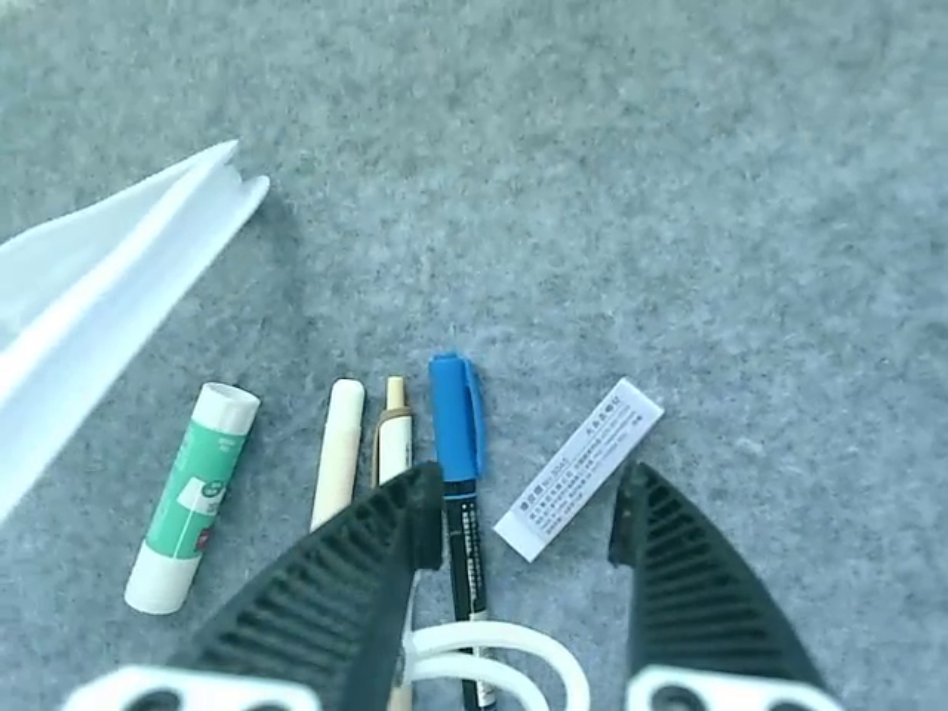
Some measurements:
The depth of the blue pen at (456, 411) is 21 centimeters.
The longest side of the printed label is approximately 6 centimeters.
Depth-wise, of the printed label and the cream pen at (338, 468), the nearer is the printed label.
